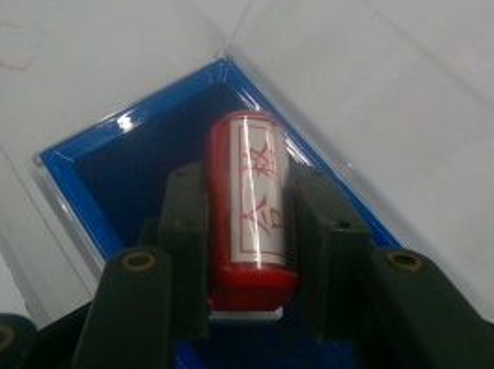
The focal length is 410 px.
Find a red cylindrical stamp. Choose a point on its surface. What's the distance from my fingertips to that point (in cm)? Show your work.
Where the fingertips would meet: pixel (242, 198), depth ~ 11.2 cm
Red cylindrical stamp: pixel (252, 280), depth ~ 8.2 cm
Ahead = object depth - fingertip depth = 8.2 - 11.2 = -3.0 cm
Right of the fingertips ~ 0.0 cm
Down from the fingertips ~ 1.5 cm
Distance = sqrt(ahead**2 + right**2 + down**2) = sqrt((-3.0)**2 + 0.0**2 + 1.5**2) = 3.4 cm
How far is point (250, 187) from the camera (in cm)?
9.1
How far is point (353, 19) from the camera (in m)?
0.205
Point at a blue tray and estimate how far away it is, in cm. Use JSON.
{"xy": [107, 168], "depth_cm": 14.0}
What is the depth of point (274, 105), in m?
0.158
